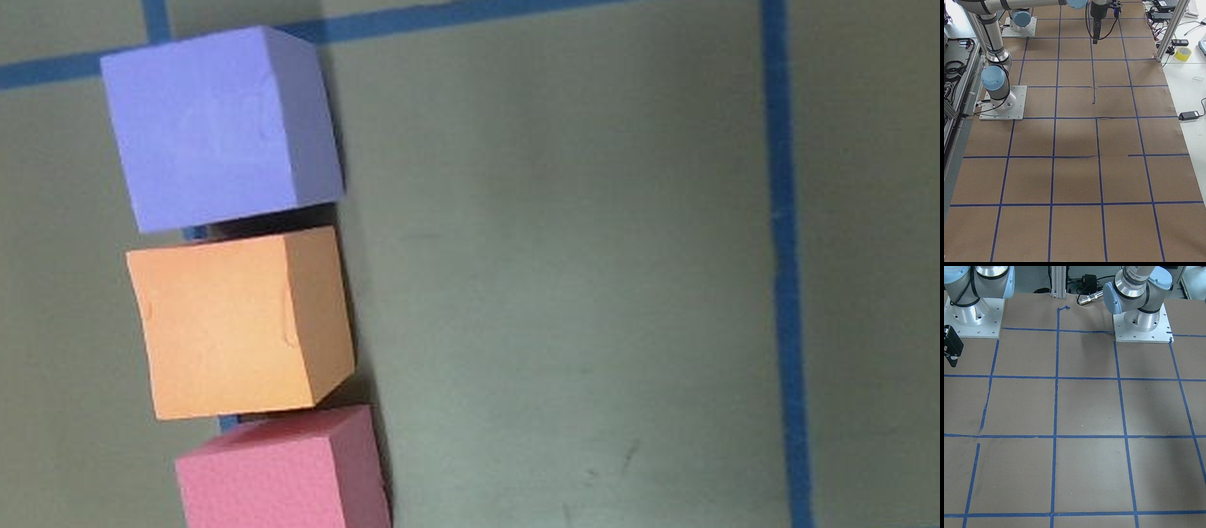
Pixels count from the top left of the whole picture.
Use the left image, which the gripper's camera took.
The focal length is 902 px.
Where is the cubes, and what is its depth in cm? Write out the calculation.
Pixel: (239, 321)
Edges: (145, 339), (346, 312)
Span in pixels = √((346 - 145)² + (339 - 312)²) = 203 px
True span ≈ 7.7 cm
Depth = focal length · true span / span in pixels = 902 · 7.7 / 203 = 34.2 cm
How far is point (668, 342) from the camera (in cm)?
37.0
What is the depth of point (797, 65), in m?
0.35
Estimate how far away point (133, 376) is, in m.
0.39
